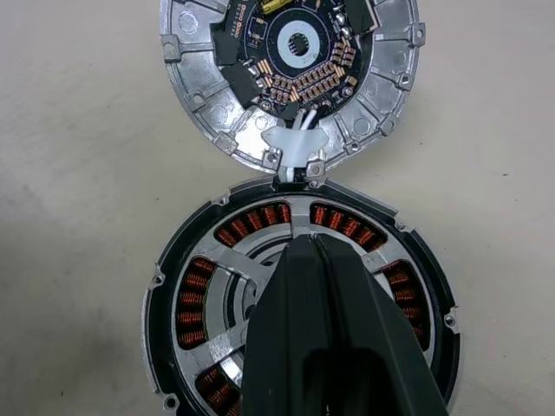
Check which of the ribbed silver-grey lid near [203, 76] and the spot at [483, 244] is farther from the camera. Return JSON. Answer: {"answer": "spot at [483, 244]"}
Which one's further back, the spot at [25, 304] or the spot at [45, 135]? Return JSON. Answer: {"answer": "spot at [45, 135]"}
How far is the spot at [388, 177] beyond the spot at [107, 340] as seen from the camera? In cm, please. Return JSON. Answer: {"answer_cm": 4.3}
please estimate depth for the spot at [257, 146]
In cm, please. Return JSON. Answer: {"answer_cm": 11.7}
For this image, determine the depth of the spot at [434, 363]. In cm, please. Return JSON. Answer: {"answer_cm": 9.9}
